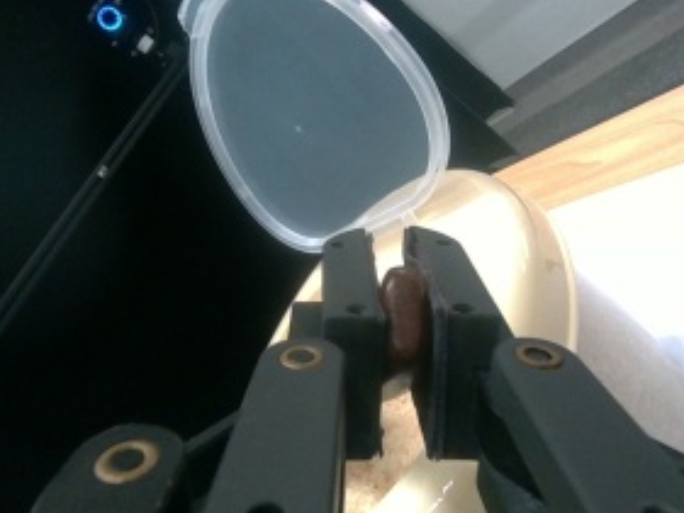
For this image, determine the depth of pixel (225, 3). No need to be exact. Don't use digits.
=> twenty-three centimetres
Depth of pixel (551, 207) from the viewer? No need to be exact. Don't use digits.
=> forty-four centimetres
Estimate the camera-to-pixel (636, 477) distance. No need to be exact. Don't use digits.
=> five centimetres
